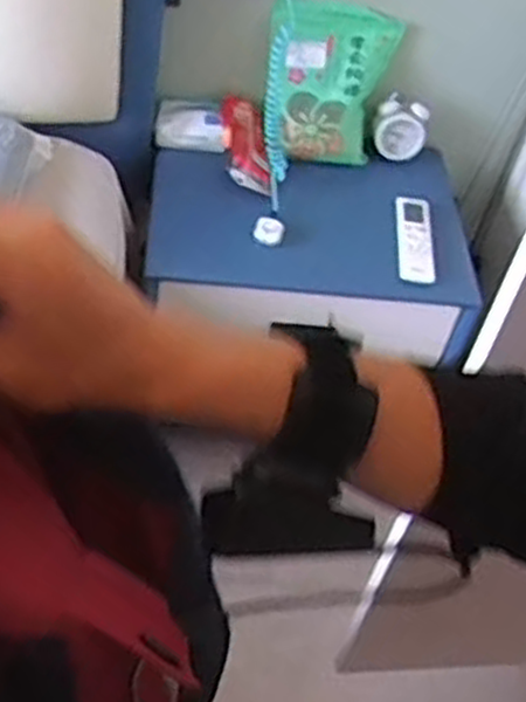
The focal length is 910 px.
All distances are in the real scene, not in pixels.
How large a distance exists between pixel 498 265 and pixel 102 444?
68.49 inches

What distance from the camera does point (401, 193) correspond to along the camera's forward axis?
5.245 ft

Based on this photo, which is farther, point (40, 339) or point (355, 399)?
point (355, 399)

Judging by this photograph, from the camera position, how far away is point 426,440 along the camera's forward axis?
38.8cm

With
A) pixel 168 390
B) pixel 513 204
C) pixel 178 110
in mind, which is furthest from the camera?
pixel 513 204

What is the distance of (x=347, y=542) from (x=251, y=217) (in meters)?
1.134

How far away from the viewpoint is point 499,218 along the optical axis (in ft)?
6.397

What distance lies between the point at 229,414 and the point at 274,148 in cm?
119.0

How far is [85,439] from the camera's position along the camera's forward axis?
42.0 centimetres

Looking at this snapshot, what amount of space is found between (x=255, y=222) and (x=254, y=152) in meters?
0.162

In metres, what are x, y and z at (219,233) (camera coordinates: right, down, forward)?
(-0.069, -0.185, 1.427)

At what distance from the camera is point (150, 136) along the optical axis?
154.3cm

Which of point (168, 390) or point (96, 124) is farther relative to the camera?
point (96, 124)

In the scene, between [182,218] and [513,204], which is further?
[513,204]

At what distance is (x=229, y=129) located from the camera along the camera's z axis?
1564mm

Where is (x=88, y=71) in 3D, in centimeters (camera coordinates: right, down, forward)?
(-28.2, -45.1, 144.0)

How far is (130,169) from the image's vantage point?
1.563 metres

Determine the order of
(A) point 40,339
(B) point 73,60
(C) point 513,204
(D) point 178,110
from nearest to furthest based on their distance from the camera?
1. (A) point 40,339
2. (B) point 73,60
3. (D) point 178,110
4. (C) point 513,204

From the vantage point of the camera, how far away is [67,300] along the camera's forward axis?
1.045 feet

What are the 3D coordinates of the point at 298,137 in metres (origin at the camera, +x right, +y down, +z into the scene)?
(0.062, -0.374, 1.591)

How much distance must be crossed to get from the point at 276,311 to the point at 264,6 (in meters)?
0.492

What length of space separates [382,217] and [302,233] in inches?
6.67

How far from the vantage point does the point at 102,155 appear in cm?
148.5
